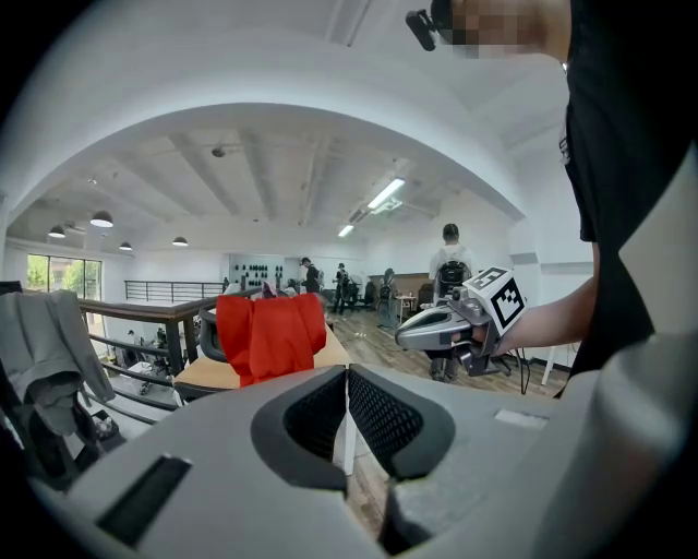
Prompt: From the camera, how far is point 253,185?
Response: 344.9 cm.

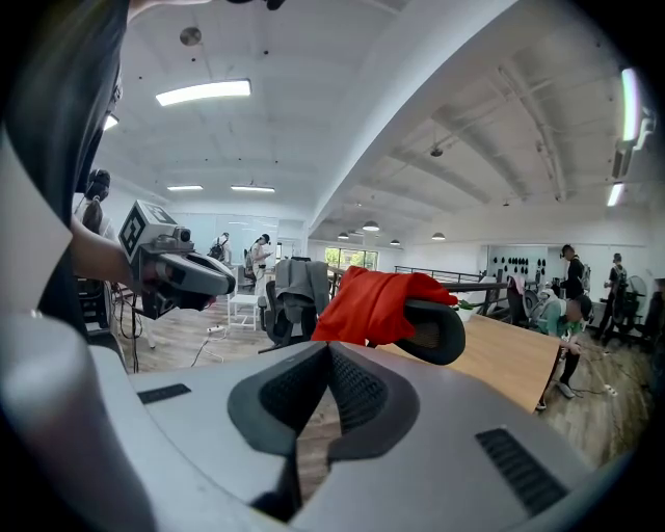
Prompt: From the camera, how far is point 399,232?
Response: 665.8 cm.

